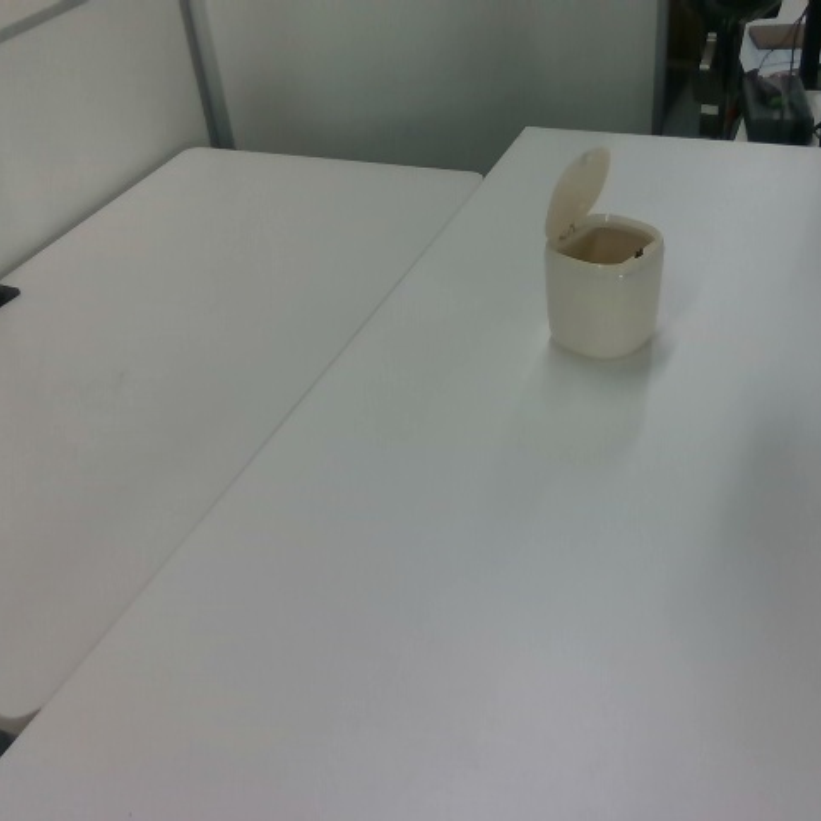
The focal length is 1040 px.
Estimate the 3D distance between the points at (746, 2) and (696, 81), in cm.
7.8
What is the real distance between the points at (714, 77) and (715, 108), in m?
0.07
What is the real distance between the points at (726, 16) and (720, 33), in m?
0.01
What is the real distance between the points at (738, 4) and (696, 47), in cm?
6.1
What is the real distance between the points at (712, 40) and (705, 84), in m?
0.04
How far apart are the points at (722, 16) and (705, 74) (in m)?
0.05
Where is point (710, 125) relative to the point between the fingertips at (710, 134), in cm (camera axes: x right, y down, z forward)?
-0.4, -0.4, -1.9
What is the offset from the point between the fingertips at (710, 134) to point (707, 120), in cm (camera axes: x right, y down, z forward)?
-0.9, -0.7, -2.3
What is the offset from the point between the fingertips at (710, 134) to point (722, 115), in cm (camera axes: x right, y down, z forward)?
0.6, -1.2, -2.5
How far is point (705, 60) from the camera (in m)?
0.95
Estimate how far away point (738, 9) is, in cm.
93.4
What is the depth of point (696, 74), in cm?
95.4
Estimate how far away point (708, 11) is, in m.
0.94
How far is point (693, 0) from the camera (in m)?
0.95
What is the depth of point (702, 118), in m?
1.03
